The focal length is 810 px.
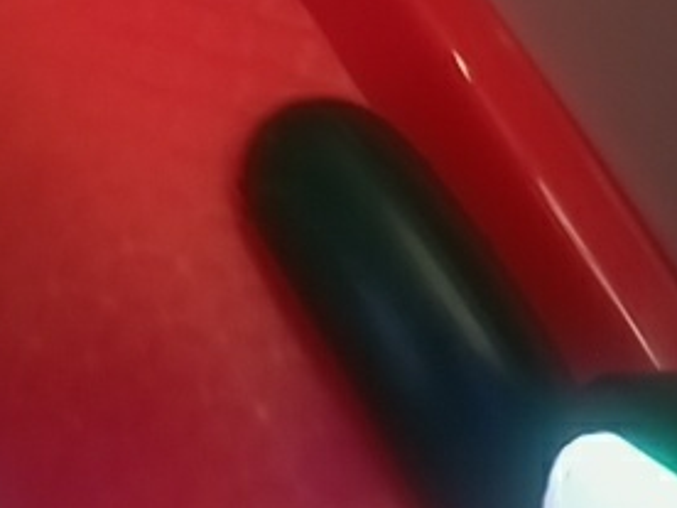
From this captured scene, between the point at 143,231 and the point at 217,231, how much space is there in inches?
0.45

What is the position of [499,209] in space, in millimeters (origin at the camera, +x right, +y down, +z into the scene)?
(24, -7, 128)

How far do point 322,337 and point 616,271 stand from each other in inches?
1.71

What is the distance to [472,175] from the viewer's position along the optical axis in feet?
0.42

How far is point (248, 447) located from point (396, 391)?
2.4 centimetres

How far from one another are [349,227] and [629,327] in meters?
0.04

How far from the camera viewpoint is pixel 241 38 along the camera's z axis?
13.4cm

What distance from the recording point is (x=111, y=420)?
11.8 centimetres

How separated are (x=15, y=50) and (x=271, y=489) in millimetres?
80

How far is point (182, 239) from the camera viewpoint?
12.5 centimetres

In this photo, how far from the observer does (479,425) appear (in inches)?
4.41

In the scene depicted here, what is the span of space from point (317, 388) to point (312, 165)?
0.112 feet

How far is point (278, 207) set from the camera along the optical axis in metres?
0.12

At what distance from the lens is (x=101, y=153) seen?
0.411 ft

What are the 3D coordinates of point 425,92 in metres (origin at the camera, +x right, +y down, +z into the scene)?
(0.014, -0.025, 0.129)

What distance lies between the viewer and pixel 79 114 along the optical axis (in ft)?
0.41

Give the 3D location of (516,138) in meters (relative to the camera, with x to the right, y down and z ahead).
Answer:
(0.027, -0.017, 0.124)

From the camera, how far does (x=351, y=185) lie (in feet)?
0.38
